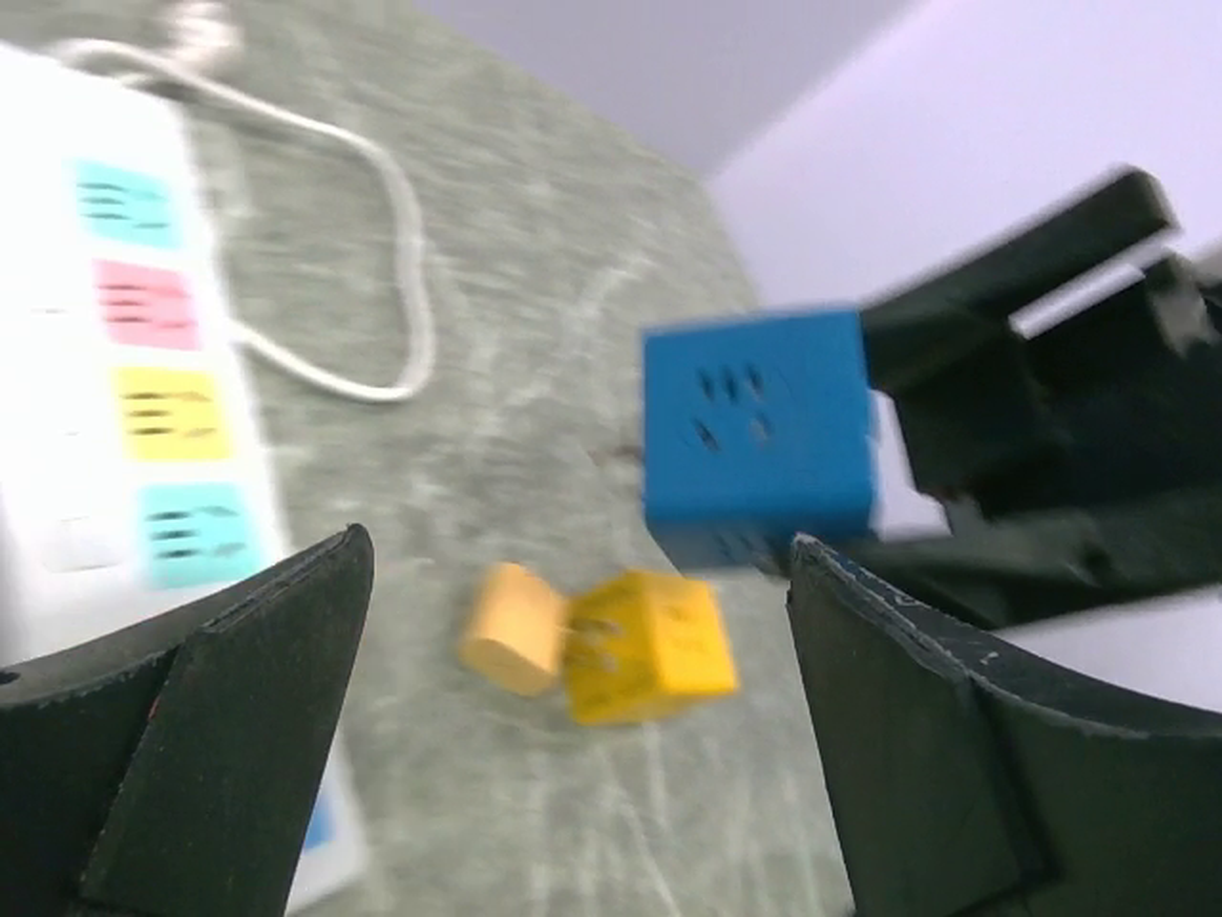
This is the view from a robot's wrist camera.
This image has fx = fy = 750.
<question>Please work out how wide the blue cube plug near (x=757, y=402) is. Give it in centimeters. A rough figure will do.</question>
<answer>Maybe 6cm.</answer>
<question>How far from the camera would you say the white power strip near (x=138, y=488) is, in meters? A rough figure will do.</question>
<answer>Somewhere near 0.22m.</answer>
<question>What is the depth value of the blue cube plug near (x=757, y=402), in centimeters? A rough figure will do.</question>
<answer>The blue cube plug near (x=757, y=402) sits about 19cm away.</answer>
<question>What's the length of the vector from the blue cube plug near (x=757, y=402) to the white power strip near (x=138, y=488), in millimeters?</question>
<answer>Somewhere around 185mm.</answer>
